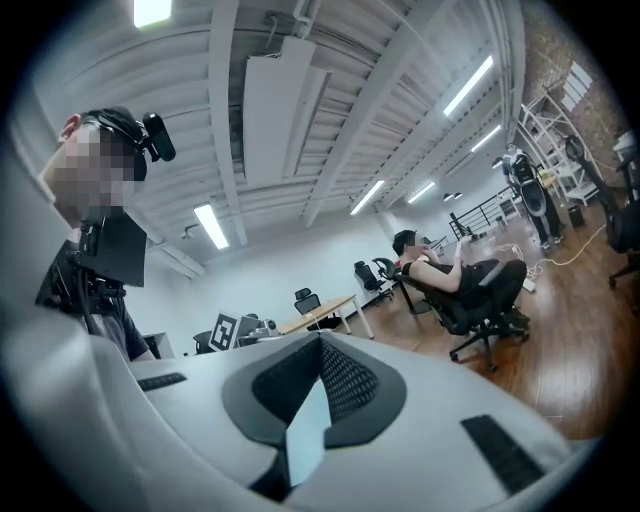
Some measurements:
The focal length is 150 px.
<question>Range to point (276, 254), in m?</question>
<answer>3.48</answer>
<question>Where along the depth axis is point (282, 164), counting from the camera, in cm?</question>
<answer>166</answer>
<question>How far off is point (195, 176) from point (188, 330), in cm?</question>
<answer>280</answer>
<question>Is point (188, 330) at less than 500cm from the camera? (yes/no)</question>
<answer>Yes.</answer>
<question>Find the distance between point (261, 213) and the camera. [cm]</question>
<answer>298</answer>
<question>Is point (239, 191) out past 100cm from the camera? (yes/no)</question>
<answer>Yes.</answer>
